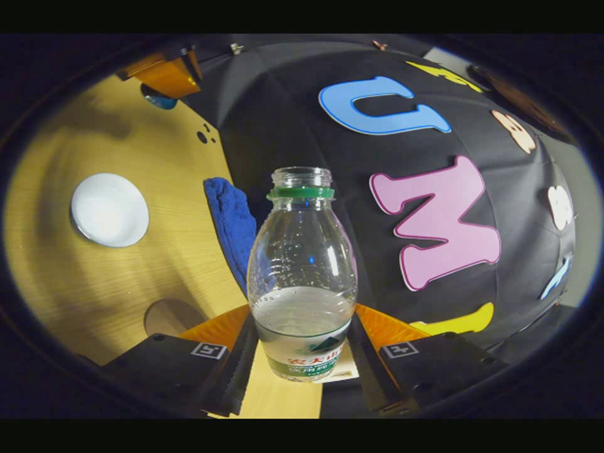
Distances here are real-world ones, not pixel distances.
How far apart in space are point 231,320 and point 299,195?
0.099 m

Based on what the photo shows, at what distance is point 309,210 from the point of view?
104 mm

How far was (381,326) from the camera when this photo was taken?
0.100 meters

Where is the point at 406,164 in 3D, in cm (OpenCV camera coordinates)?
(27.9, -19.0, 46.2)

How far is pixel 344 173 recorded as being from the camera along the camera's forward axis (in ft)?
1.668

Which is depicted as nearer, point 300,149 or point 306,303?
point 306,303

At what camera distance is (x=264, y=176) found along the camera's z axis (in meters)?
0.572

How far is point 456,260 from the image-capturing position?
45.7cm

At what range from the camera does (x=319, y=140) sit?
0.509 metres

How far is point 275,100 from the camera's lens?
48.2 cm

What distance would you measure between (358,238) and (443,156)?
0.371 m

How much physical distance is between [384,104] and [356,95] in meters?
0.088

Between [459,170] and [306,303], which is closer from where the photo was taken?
[306,303]

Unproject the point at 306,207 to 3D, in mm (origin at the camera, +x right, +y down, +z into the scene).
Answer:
(2, -11, 104)

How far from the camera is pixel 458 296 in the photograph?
0.460 m

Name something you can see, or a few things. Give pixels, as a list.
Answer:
- water bottle (302, 277)
- teacup (110, 209)

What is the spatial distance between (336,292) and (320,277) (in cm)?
1.4
